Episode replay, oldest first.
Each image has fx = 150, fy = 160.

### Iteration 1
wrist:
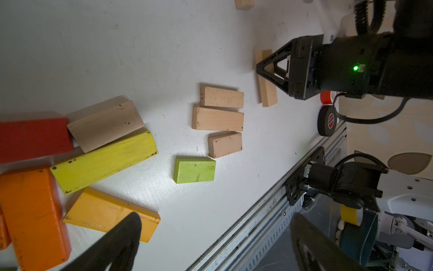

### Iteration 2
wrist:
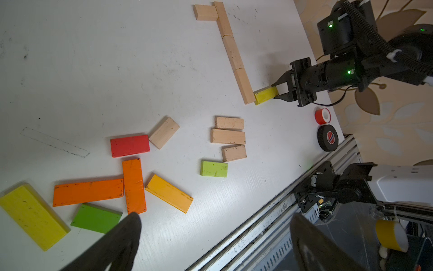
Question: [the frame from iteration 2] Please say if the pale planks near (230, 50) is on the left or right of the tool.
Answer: From what I can see, right.

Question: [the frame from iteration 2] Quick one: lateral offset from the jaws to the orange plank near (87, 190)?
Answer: 20.0 cm to the left, approximately.

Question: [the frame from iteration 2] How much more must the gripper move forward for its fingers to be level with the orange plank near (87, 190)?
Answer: The orange plank near (87, 190) is 11.2 cm ahead.

